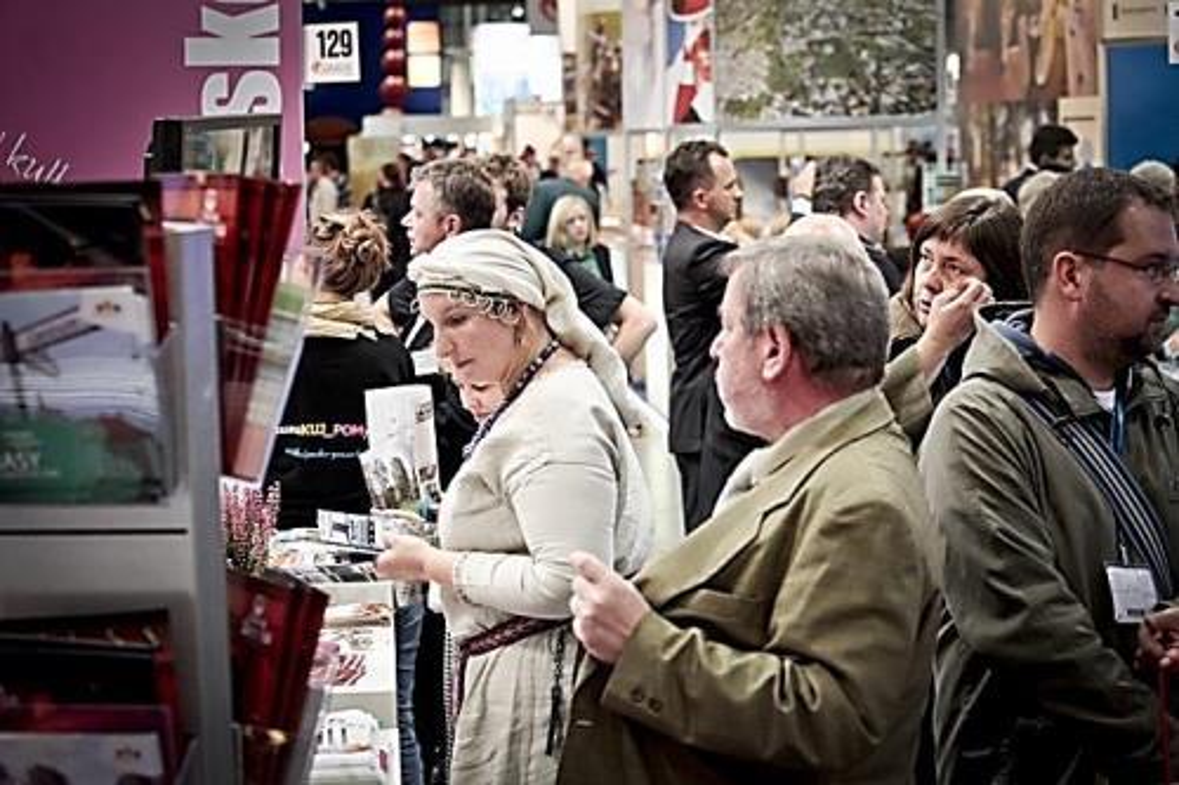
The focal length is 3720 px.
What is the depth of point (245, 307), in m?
3.507
